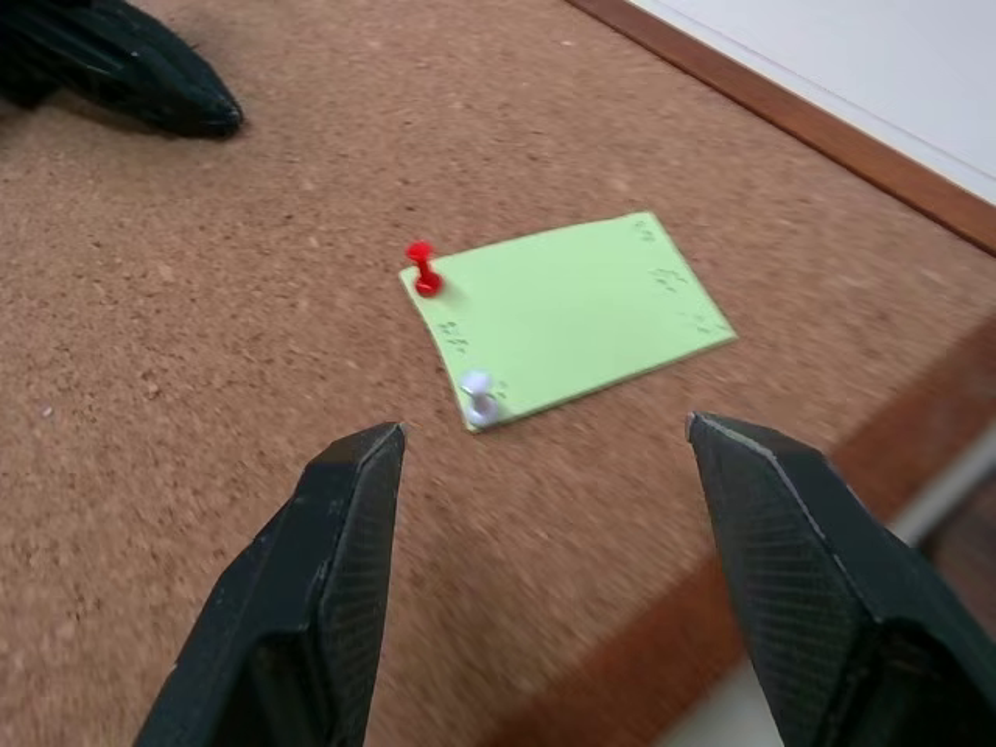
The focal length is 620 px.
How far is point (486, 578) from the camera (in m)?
0.121
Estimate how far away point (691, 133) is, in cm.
20.2
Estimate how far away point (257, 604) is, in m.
0.063
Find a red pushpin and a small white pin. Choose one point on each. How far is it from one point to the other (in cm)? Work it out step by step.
Red pushpin: pixel (430, 280), depth: about 16.0 cm
Small white pin: pixel (483, 411), depth: about 14.0 cm
Difference across the image: about 3.6 cm
Depth difference = 16.0 - 14.0 = 2.0 cm
Straight-line distance = sqrt(difference across the image^2 + depth difference^2) = sqrt(3.6^2 + 2.0^2) = 4.1 cm
